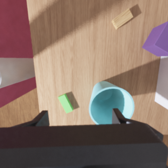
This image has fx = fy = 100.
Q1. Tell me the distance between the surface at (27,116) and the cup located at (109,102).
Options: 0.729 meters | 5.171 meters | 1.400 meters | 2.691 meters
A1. 1.400 meters

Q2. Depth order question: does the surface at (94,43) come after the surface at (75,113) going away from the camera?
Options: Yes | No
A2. No

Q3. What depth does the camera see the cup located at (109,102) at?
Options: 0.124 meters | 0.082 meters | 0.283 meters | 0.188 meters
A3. 0.283 meters

